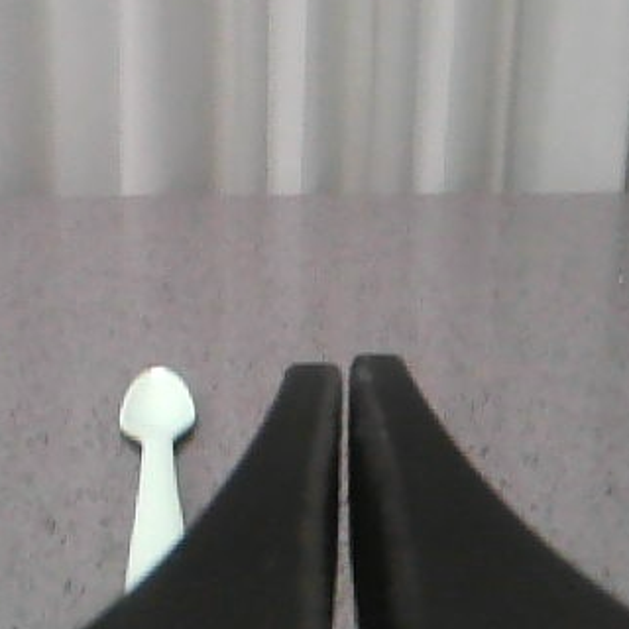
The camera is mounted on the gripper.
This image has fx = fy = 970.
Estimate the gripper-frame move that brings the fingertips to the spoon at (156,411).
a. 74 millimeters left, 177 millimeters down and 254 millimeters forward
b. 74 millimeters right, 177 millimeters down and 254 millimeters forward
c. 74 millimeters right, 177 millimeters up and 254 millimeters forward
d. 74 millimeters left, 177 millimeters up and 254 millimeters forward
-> a
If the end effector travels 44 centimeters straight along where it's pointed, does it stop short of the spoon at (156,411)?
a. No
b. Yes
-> a
